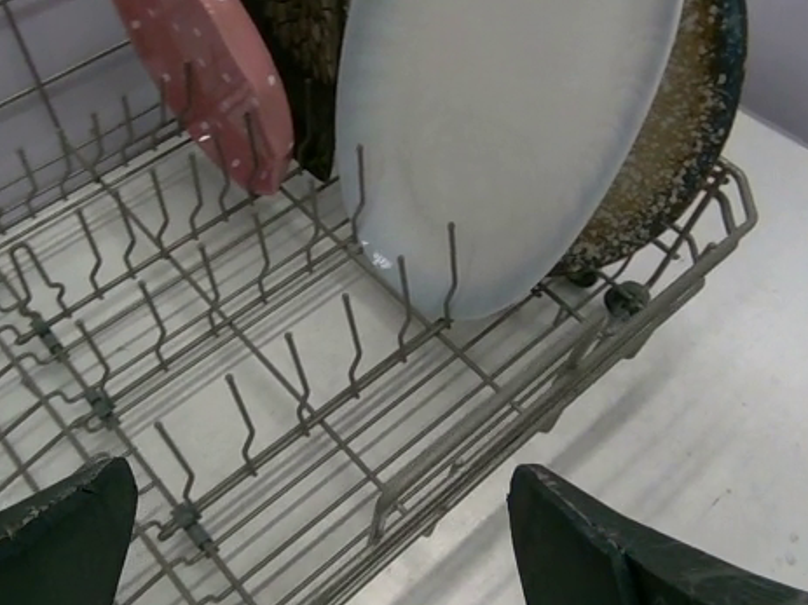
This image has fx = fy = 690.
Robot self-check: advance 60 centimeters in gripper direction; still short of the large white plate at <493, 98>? No
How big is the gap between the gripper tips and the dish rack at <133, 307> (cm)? Close to 41.7 centimeters.
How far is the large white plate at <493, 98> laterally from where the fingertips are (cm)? It comes to 8.6 centimeters right.
